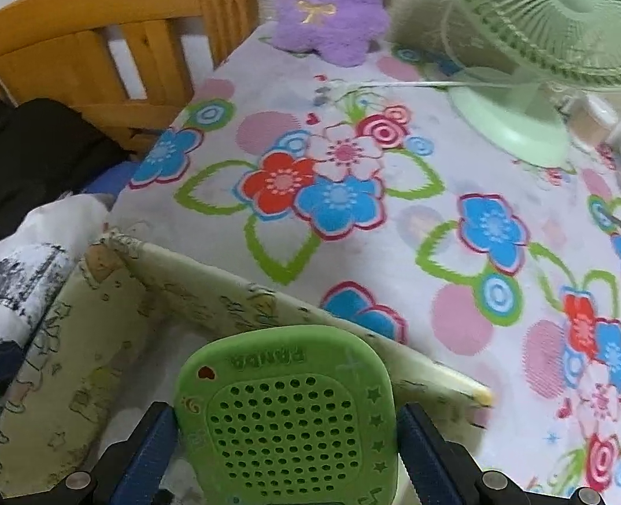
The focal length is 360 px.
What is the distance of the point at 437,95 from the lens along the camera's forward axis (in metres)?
0.381

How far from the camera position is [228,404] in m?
0.104

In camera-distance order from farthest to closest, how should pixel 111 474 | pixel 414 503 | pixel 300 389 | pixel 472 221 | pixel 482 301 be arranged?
pixel 472 221 > pixel 482 301 > pixel 414 503 > pixel 300 389 > pixel 111 474

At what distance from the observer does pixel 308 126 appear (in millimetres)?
333

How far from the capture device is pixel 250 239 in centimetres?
26.6

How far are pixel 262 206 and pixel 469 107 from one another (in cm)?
26.9

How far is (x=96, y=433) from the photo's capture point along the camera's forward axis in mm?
170

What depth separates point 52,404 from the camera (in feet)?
0.430

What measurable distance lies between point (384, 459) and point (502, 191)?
297 millimetres

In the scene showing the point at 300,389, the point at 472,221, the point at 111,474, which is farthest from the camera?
the point at 472,221

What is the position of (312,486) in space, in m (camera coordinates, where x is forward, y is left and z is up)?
(0.104, -0.002, -0.080)

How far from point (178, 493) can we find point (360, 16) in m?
0.456

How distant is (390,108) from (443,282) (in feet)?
0.671

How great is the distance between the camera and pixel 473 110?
35.7 centimetres

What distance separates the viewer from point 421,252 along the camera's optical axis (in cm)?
27.1

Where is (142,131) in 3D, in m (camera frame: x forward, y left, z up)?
(0.701, 0.363, 0.285)

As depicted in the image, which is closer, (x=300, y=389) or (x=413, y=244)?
(x=300, y=389)

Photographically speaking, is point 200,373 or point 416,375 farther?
point 416,375

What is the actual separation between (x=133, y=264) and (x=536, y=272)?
0.307 metres

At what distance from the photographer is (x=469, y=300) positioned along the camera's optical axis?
0.253 metres

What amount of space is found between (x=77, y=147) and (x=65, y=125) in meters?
0.071

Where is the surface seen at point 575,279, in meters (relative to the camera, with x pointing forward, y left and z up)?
(0.272, -0.255, -0.013)

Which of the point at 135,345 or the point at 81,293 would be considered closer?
the point at 81,293
